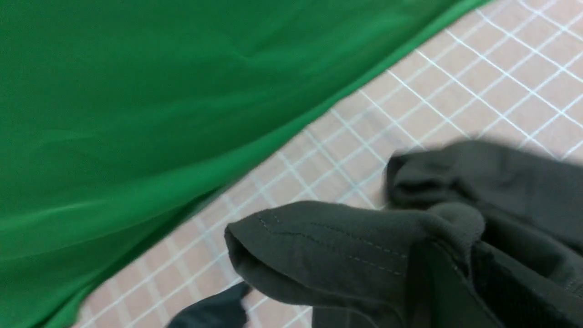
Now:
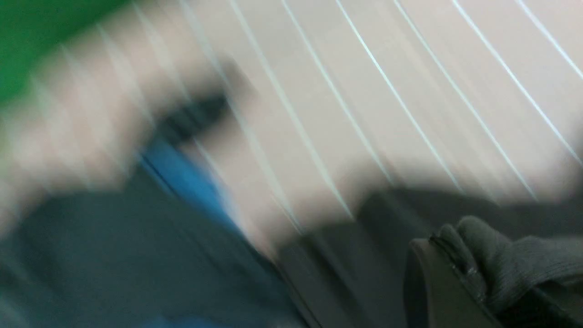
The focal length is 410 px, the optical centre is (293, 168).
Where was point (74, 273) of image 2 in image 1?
out of view
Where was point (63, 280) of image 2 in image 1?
out of view
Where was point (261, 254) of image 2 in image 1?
out of view
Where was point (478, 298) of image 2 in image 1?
on the gripper
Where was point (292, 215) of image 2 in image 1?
out of view
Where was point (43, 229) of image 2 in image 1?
out of view
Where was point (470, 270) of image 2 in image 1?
on the gripper
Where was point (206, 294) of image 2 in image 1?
out of view
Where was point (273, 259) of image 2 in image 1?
out of view
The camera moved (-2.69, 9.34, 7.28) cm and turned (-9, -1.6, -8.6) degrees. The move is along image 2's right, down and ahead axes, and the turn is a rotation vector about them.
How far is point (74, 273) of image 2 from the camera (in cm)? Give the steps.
Match in image 1: out of view, so can't triangulate
Depth: about 43.2 cm
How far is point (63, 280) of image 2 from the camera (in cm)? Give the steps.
Match in image 1: out of view, so can't triangulate
Depth: about 43.0 cm
